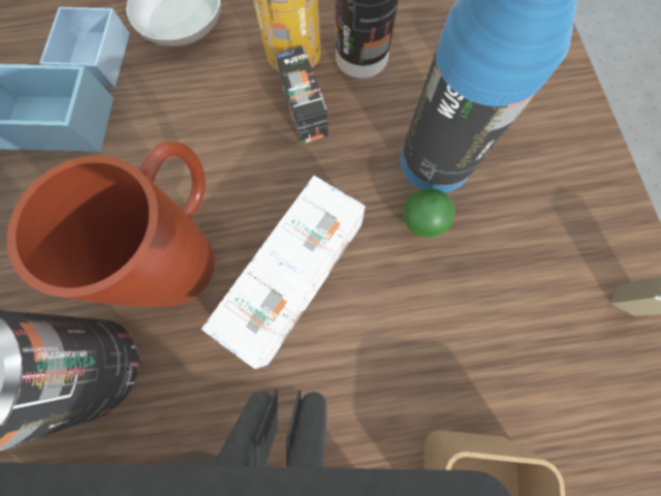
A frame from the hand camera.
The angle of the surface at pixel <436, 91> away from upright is 0 deg.
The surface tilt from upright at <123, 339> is 0 deg.
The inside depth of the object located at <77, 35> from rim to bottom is 25 millimetres.
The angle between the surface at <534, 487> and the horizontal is 90 deg.
